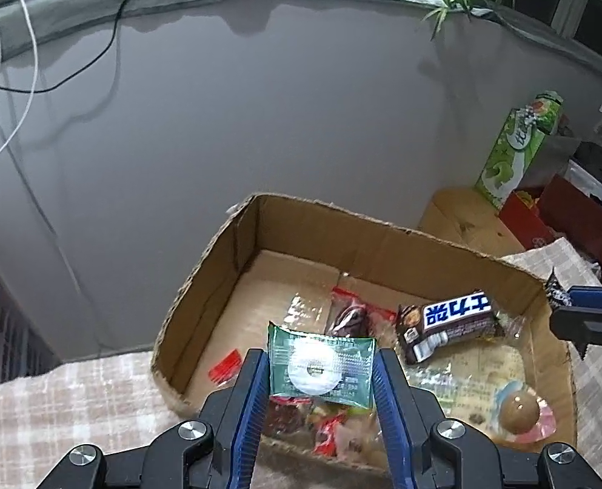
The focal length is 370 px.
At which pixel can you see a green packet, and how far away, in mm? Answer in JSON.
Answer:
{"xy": [321, 368], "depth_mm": 118}

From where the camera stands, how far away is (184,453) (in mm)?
64

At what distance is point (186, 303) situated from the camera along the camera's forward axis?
0.710 ft

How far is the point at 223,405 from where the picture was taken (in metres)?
0.085

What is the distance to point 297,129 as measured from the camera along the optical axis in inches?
24.19

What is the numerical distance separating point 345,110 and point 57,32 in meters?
0.479

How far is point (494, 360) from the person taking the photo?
228 millimetres

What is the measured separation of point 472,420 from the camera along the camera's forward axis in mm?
199

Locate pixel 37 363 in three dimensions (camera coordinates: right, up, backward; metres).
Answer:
(-0.620, -0.264, -0.677)

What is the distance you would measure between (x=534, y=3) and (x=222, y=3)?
5.907ft

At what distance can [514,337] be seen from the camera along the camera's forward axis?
27.9cm

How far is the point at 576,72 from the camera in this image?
70.0cm

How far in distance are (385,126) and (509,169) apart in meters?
0.362

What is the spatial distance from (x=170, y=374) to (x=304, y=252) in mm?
151

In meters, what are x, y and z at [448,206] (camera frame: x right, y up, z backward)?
(0.351, 0.093, -0.838)

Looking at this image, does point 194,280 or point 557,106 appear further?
point 557,106

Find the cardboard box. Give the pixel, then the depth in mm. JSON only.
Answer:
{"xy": [208, 279], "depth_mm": 245}

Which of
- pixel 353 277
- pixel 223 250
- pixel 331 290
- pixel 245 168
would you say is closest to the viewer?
pixel 223 250

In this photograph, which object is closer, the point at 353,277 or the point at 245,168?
the point at 353,277
